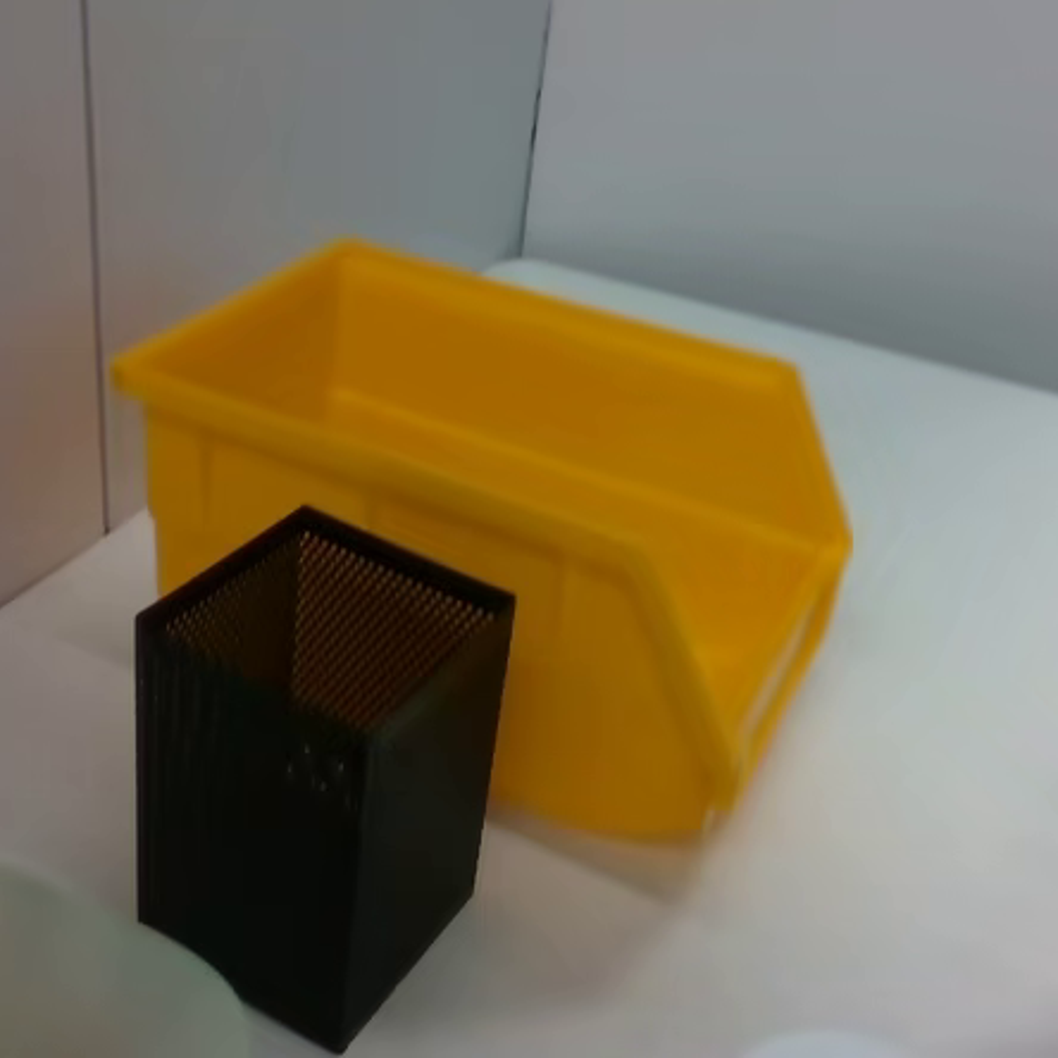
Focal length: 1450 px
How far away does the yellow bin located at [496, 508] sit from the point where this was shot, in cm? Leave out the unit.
40.6
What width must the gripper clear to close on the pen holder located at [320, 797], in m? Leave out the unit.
0.100
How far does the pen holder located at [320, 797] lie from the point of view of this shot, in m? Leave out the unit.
0.348
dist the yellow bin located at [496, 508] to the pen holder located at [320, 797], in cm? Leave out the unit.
10.0
